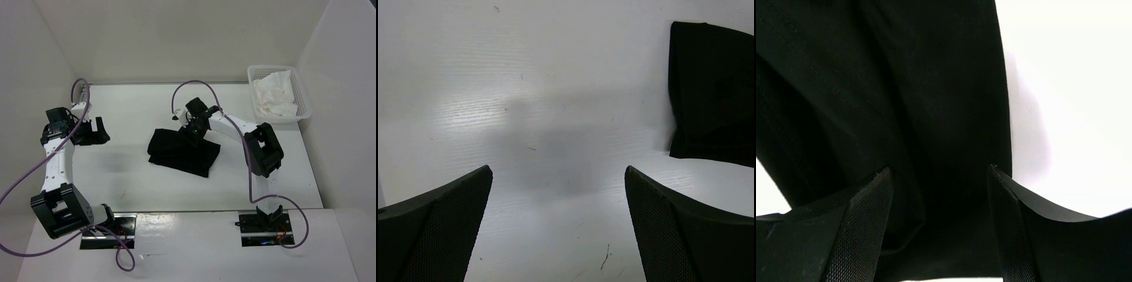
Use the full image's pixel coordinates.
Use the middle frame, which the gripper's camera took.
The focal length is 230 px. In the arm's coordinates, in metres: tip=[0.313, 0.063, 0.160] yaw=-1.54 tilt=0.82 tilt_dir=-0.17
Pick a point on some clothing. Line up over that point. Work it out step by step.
Clothing: at (712, 93)
Spot straight below the gripper: (537, 146)
Offset right in the picture ≈ 0.250 m
Offset up in the picture ≈ 0.075 m
Picture right, in the arm's axes = (cos(yaw), sin(yaw)) = (cos(-1.54), sin(-1.54)) = (0.031, -1.000)
Picture up, in the arm's axes = (-sin(yaw), cos(yaw)) = (1.000, 0.031)
Move = offset right · picture right + offset up · picture up = 0.250 · (0.031, -1.000) + 0.075 · (1.000, 0.031) = (0.083, -0.248) m
Target = tip + move = (0.313, 0.063) + (0.083, -0.248) = (0.396, -0.185) m
Length of the move = √(0.083² + (-0.248)²) = 0.262 m
Already lined up (within 0.02 m)? 0.262 ≥ 0.02, so no
